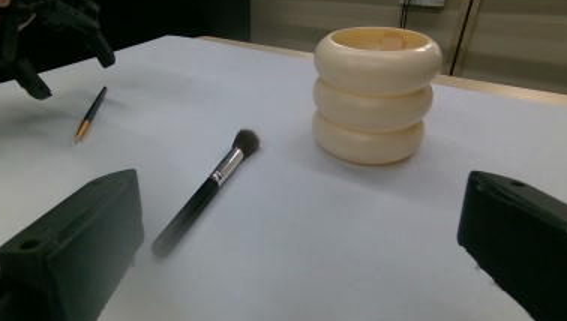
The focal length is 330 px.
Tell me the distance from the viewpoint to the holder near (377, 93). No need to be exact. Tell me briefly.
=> Looks like 25 cm.
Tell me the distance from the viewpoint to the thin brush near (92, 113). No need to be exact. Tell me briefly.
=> Looks like 37 cm.
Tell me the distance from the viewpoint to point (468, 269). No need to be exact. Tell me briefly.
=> Looks like 20 cm.
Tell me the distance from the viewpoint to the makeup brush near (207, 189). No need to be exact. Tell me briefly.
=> Looks like 25 cm.
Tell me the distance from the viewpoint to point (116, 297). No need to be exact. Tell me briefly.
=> Looks like 19 cm.
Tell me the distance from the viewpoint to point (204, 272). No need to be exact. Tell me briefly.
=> Looks like 20 cm.
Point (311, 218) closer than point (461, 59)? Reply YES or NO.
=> YES
